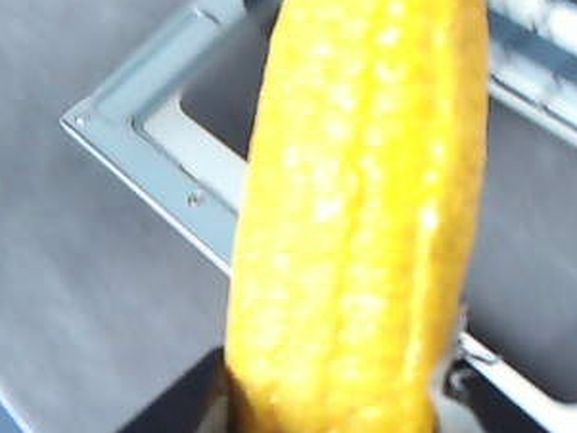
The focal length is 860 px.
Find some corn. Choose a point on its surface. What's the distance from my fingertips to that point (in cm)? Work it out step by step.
Where the fingertips would meet: pixel (334, 370), depth ≈ 13.4 cm
Corn: pixel (369, 138), depth ≈ 11.2 cm
Ahead = object depth - fingertip depth = 11.2 - 13.4 = -2.2 cm
Right of the fingertips ≈ 0.4 cm
Down from the fingertips ≈ -3.4 cm
Distance = sqrt(ahead^2 + right^2 + down^2) = sqrt((-2.2)^2 + 0.4^2 + (-3.4)^2) = 4.1 cm
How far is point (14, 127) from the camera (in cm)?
45.6
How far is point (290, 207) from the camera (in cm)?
11.4
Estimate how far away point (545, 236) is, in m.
0.368
